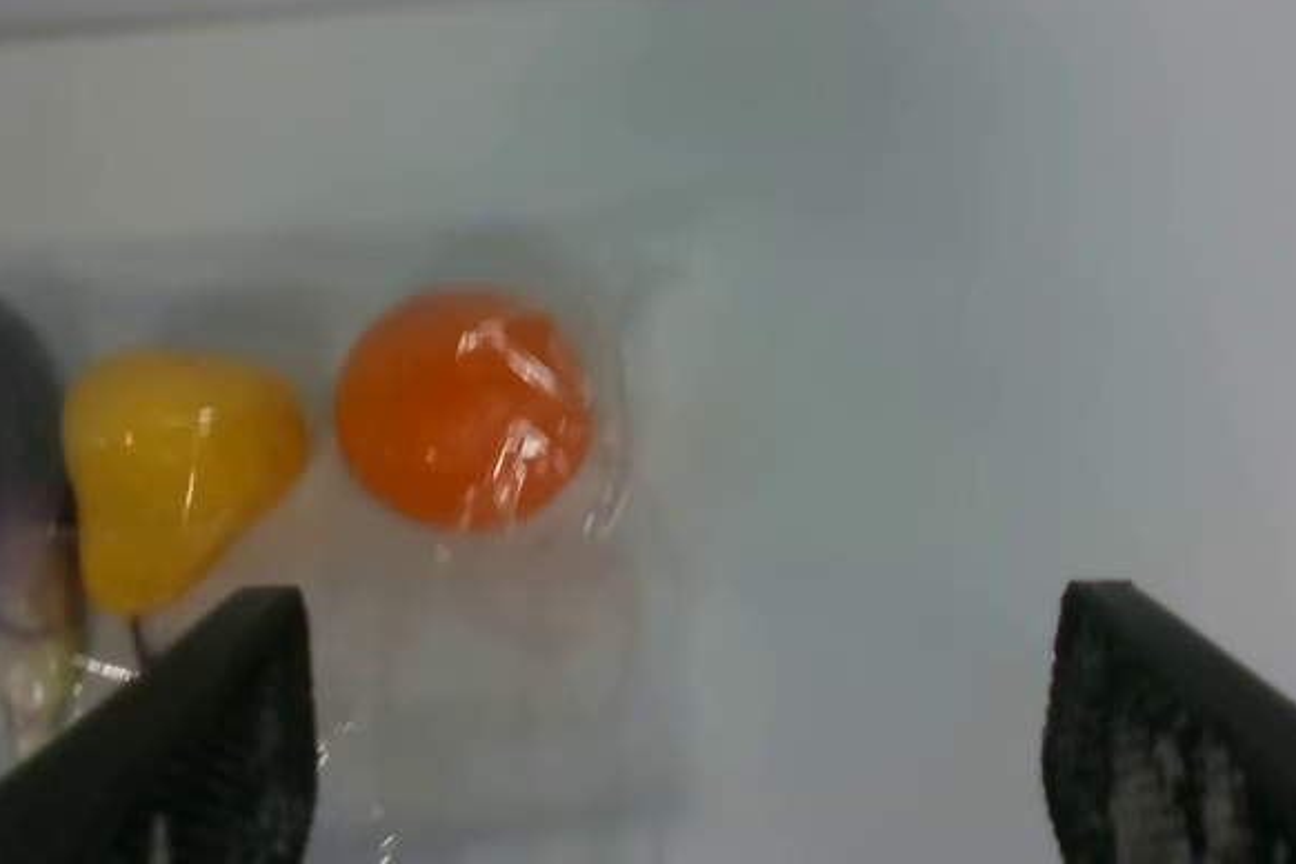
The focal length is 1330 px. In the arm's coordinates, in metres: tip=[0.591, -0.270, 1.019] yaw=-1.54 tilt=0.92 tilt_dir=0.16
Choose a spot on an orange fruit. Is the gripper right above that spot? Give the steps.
Orange fruit: at (461, 409)
Where the gripper would land: below the image
Gap right in the image ≈ -0.093 m
Gap up in the image ≈ 0.143 m
Image right, in the arm's axes = (cos(yaw), sin(yaw)) = (cos(-1.54), sin(-1.54)) = (0.031, -1.000)
Image up, in the arm's axes = (-sin(yaw), cos(yaw)) = (1.000, 0.031)
Move = gap right · image right + gap up · image up = -0.093 · (0.031, -1.000) + 0.143 · (1.000, 0.031) = (0.140, 0.097) m
New position = tip + move = (0.591, -0.270) + (0.140, 0.097) = (0.731, -0.173) m
Distance to move = √(0.140² + 0.097²) = 0.170 m
Lined up (within 0.02 m)? 0.170 ≥ 0.02, so no
